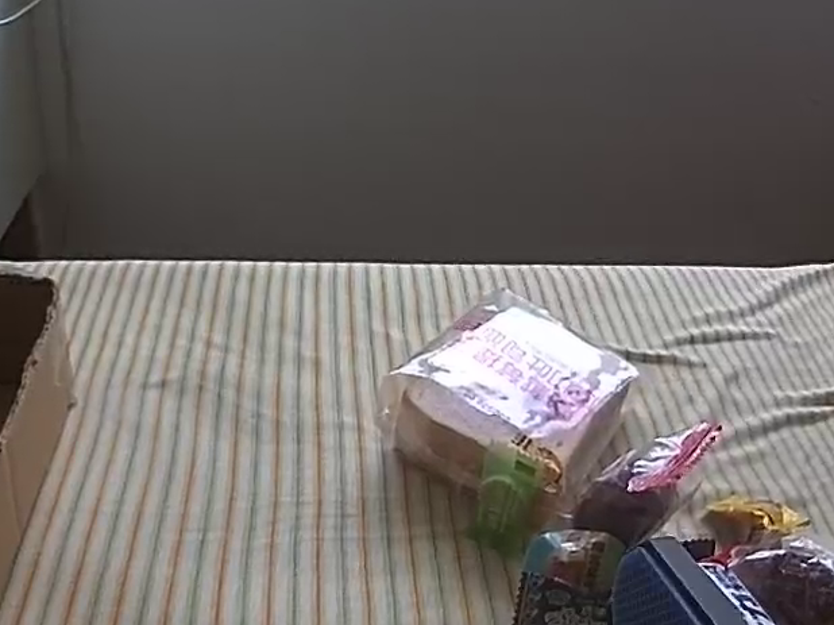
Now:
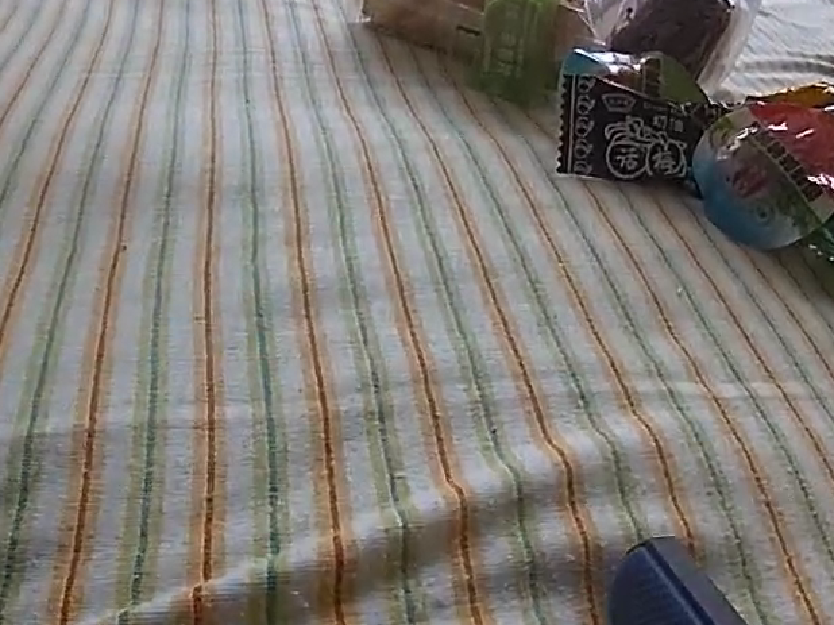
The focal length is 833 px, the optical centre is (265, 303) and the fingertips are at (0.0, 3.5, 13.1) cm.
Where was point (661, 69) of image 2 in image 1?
[604, 550]
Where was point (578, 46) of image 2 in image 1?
[547, 524]
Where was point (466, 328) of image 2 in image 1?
out of view
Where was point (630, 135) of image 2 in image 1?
[563, 621]
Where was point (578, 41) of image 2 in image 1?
[549, 516]
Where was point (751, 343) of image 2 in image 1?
out of view
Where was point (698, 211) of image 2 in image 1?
out of view
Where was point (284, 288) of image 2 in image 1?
out of view
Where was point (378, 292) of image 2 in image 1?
out of view
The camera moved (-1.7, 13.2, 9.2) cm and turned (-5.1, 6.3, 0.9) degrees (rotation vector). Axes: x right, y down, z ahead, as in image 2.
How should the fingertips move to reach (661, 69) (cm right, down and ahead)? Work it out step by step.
Match in image 1: (604, 550)
Lens distortion: too large to triangulate
Depth by eye: about 21.3 cm
Right of the camera: about 11.4 cm
Down from the camera: about -6.7 cm
From the fingertips = (right, down, depth) - fingertips = (11.4, -6.7, 21.3) - (0.0, 3.5, 13.1) = (11.4, -10.2, 8.2) cm
If I closed now, would that point be between the fingertips? no
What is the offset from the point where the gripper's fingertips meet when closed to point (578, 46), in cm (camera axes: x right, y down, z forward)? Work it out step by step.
Match in image 1: (547, 524)
Lens distortion: too large to triangulate
Depth by eye: about 23.1 cm
Right of the camera: about 9.5 cm
Down from the camera: about -7.8 cm
From the fingertips = (right, down, depth) - fingertips = (9.5, -7.8, 23.1) - (0.0, 3.5, 13.1) = (9.5, -11.3, 10.0) cm
If I closed now, would that point be between the fingertips? no
